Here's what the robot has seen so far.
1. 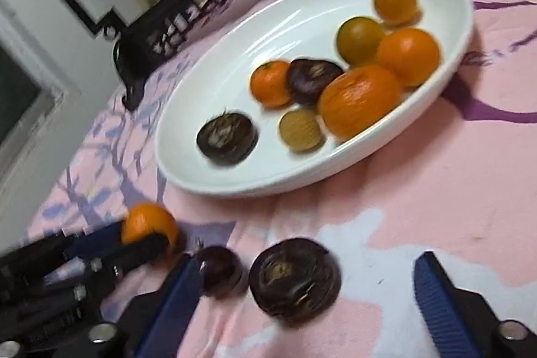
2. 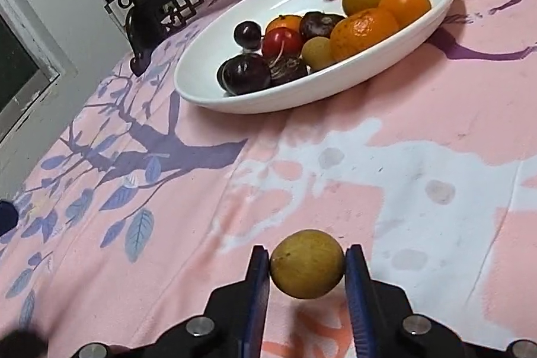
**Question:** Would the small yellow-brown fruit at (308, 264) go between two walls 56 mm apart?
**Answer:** Yes.

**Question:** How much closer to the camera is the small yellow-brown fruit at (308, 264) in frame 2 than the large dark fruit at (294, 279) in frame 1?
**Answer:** 36 mm.

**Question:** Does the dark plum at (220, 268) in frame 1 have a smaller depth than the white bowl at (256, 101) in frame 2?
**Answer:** Yes.

